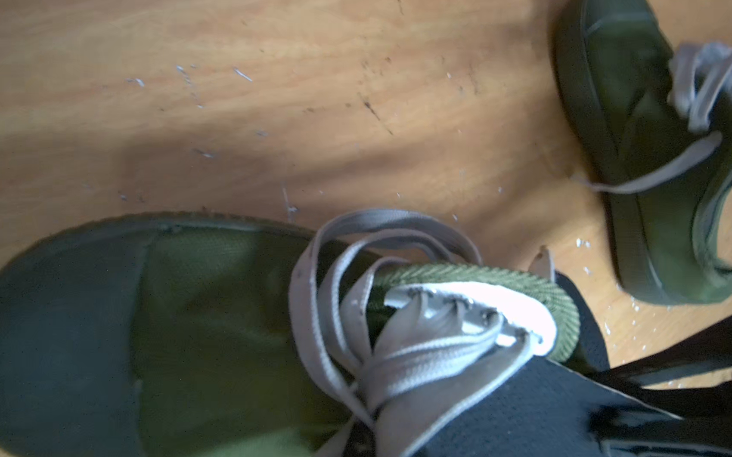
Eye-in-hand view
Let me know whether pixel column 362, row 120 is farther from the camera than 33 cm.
no
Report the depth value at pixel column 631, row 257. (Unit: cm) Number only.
23.6
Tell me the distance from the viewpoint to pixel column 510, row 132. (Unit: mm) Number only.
233
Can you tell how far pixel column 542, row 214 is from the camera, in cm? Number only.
23.8
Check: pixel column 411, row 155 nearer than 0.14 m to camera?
no
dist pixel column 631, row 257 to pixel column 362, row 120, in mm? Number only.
248
